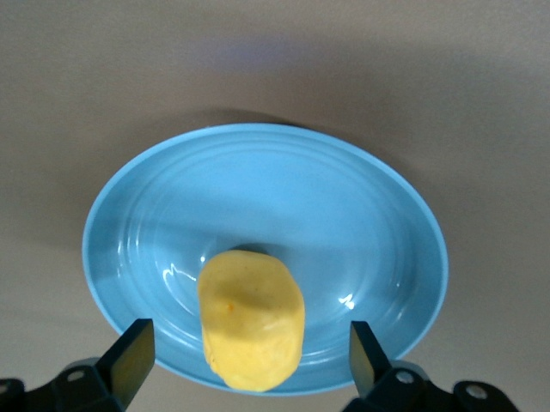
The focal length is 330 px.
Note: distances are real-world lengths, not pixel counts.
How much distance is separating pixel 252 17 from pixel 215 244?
116 mm

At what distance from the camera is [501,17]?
0.133 meters

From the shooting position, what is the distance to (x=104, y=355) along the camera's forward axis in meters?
0.119

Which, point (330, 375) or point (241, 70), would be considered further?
point (330, 375)

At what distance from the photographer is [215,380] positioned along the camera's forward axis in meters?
0.234

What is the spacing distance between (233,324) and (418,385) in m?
0.090

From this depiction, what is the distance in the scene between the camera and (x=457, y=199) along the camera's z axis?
0.175 m

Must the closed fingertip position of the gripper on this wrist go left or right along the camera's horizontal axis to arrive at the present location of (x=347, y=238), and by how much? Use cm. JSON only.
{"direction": "right", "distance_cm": 4.9}

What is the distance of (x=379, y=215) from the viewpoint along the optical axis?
0.560 ft

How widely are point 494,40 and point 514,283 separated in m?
0.144

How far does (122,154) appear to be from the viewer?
0.171m

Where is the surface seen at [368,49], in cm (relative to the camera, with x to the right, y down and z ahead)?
(3.9, -6.7, 14.1)

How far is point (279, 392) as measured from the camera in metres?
0.233

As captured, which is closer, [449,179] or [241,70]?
[241,70]

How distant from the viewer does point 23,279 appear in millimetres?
220

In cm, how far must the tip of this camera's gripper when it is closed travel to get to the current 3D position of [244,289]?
2.0

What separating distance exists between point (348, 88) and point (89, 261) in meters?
0.158

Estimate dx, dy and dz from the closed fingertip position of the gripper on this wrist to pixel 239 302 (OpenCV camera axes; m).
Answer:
(-0.008, -0.013, 0.000)

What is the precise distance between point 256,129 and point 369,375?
4.00 inches

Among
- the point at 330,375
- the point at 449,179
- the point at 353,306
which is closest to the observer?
the point at 449,179

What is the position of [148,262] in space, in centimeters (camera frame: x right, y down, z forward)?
(-7.6, 3.3, 19.7)

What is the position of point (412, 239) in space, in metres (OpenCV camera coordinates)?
(0.070, 0.017, 0.173)

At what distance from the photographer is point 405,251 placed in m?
0.180

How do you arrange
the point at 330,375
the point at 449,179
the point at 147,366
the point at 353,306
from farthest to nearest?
the point at 330,375 → the point at 353,306 → the point at 449,179 → the point at 147,366

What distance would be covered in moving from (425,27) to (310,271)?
0.134m

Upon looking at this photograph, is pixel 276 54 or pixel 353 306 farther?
pixel 353 306

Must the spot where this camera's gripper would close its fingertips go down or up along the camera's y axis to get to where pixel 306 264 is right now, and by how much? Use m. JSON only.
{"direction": "up", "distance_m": 0.026}
